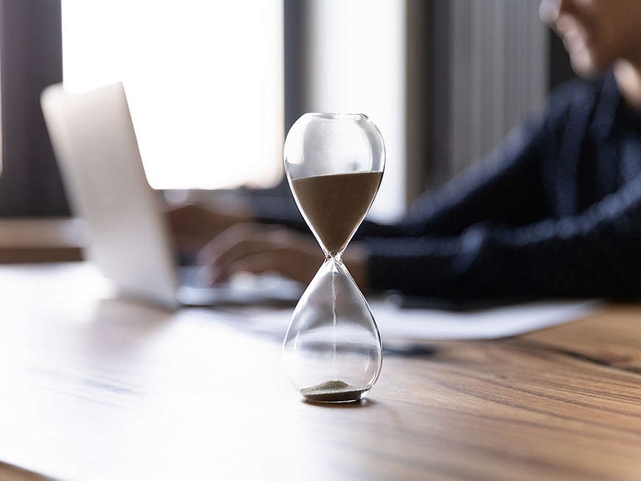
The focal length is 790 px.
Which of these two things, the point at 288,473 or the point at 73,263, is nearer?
the point at 288,473

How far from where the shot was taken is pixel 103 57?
2.62 metres

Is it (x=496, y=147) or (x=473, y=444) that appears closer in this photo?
(x=473, y=444)

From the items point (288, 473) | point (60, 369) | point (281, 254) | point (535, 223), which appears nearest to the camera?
point (288, 473)

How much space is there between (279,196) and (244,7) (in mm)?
728

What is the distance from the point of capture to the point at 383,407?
0.46 meters

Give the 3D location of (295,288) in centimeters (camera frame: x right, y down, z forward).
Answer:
(-3, 7, 110)

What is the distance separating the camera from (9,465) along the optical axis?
343 mm

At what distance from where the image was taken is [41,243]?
1683mm

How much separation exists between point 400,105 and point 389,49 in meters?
0.23

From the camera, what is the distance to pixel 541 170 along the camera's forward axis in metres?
1.74

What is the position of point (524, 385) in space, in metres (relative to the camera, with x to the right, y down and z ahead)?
(0.13, 0.09, 0.51)

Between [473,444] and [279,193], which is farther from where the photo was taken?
[279,193]

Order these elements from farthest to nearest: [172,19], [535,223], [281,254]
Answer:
[172,19] → [535,223] → [281,254]

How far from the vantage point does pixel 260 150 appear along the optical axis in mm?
3058

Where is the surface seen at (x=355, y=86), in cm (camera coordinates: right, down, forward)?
(14, -63, 322)

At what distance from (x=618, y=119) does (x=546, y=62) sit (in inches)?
60.6

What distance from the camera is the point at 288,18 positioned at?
319cm

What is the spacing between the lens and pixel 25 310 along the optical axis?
0.91 m

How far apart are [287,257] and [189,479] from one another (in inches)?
29.5

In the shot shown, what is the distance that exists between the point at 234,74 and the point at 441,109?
2.71ft

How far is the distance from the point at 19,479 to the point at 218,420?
0.12m

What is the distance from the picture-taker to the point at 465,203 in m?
1.74
